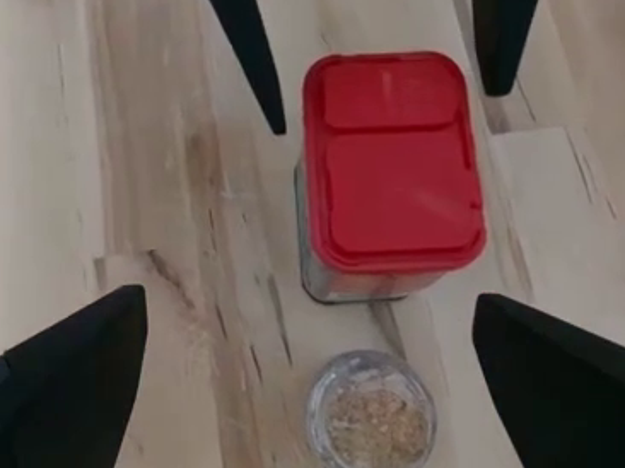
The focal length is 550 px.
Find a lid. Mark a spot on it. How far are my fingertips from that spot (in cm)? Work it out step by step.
Where the fingertips would meet: pixel (315, 314), depth ≈ 10.9 cm
Lid: pixel (390, 147), depth ≈ 15.6 cm
Ahead = object depth − fingertip depth = 15.6 − 10.9 = 4.7 cm
Right of the fingertips ≈ 2.6 cm
Down from the fingertips ≈ -3.9 cm
Total distance = √(ahead² + right² + down²) = √(4.7² + 2.6² + (-3.9)²) = 6.6 cm
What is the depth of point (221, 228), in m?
0.236
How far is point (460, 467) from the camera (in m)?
0.209
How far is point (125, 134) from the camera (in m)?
0.248
